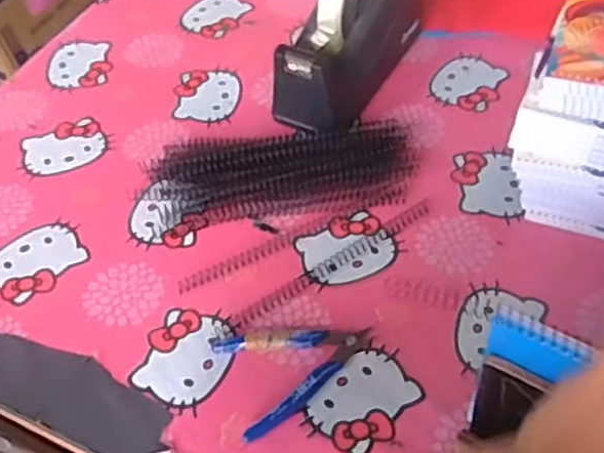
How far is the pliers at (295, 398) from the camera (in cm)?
53.0
